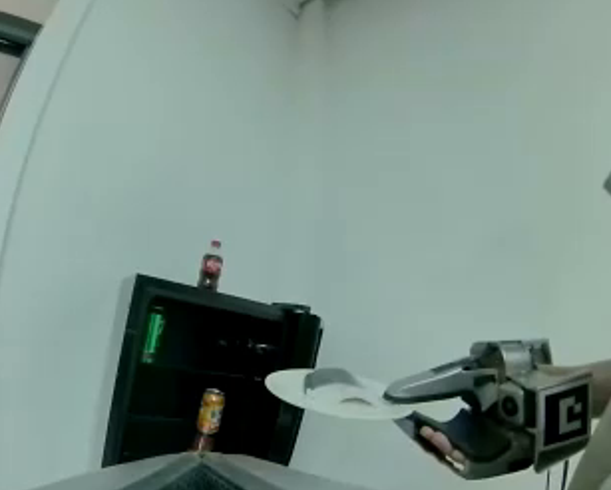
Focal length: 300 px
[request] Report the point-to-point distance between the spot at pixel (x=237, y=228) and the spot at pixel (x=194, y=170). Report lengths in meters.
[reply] 0.248
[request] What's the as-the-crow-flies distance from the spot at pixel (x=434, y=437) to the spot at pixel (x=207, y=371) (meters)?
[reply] 0.591
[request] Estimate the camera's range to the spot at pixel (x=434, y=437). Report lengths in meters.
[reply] 0.252
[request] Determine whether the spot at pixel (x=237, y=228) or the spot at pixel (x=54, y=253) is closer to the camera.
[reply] spot at pixel (x=54, y=253)
